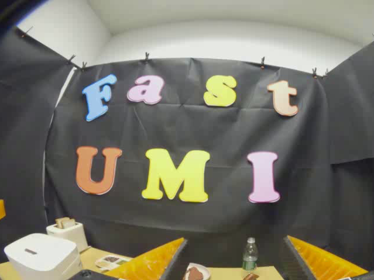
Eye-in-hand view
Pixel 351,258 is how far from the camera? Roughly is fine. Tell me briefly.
About 47 centimetres from the camera.
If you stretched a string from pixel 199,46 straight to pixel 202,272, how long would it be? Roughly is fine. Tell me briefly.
Straight line: 169 centimetres.
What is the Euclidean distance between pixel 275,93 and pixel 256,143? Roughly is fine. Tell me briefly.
Straight line: 45 centimetres.
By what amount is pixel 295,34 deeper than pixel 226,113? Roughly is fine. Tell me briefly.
31 centimetres farther.
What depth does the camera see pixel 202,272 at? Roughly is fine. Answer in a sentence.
Pixel 202,272 sits about 63 centimetres away.
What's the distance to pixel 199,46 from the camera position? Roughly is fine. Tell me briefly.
Roughly 137 centimetres from the viewpoint.
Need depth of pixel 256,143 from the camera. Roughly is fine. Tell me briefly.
Estimated at 102 centimetres.
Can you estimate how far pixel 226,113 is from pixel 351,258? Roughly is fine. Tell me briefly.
approx 120 centimetres
